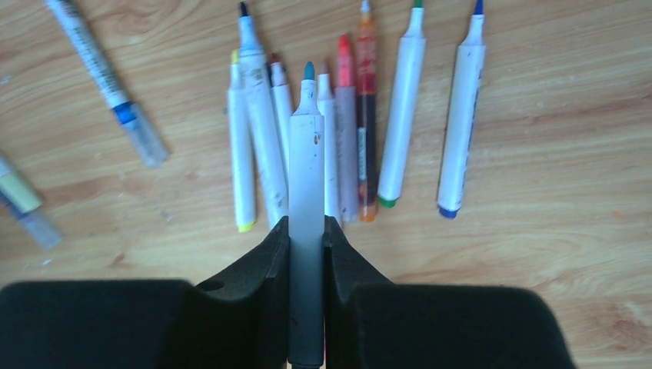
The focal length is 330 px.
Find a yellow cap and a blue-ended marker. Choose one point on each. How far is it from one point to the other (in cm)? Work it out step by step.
Yellow cap: pixel (236, 51), depth ≈ 18.2 cm
Blue-ended marker: pixel (469, 63), depth ≈ 15.8 cm
Offset in the image plane ≈ 11.9 cm
Depth offset = 18.2 - 15.8 = 2.4 cm
Straight-line distance = √(offset in the image plane² + depth offset²) = √(11.9² + 2.4²) = 12.1 cm
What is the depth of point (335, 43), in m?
0.176
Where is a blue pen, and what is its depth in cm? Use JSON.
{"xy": [128, 111], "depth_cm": 20.5}
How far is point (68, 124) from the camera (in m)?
0.227
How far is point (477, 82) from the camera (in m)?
0.161
